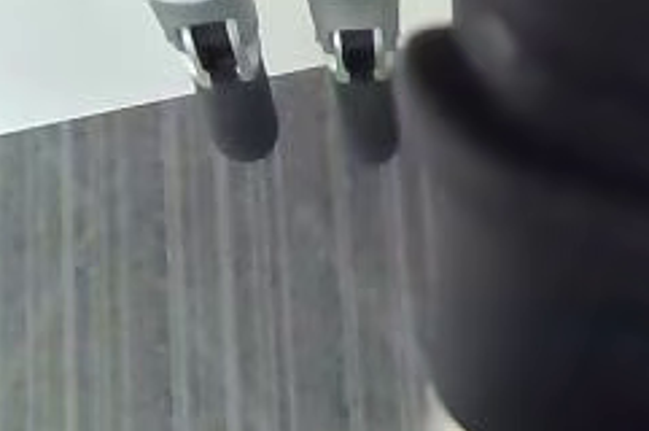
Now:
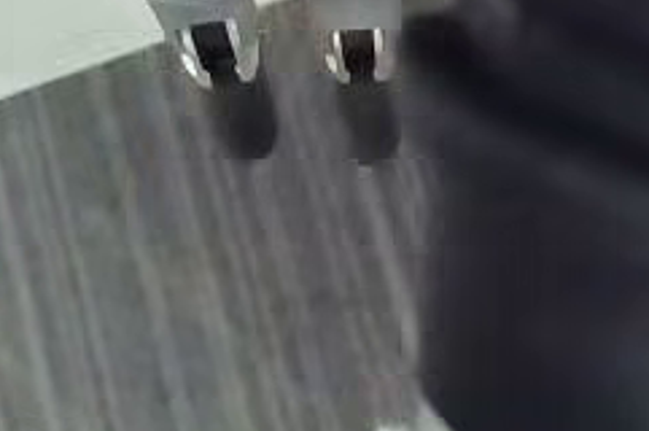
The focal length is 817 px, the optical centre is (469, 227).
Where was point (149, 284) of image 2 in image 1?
[346, 292]
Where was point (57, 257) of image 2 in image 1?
[264, 249]
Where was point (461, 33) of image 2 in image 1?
on the gripper
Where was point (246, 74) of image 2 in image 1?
on the gripper
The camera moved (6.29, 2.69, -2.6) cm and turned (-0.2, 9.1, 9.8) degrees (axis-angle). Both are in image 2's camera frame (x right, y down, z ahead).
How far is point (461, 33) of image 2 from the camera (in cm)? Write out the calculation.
Match in image 1: it moves with the camera, so can't triangulate
Estimated depth ≈ 6.3 cm
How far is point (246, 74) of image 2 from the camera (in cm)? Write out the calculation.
Match in image 1: it moves with the camera, so can't triangulate
Estimated depth ≈ 15.1 cm
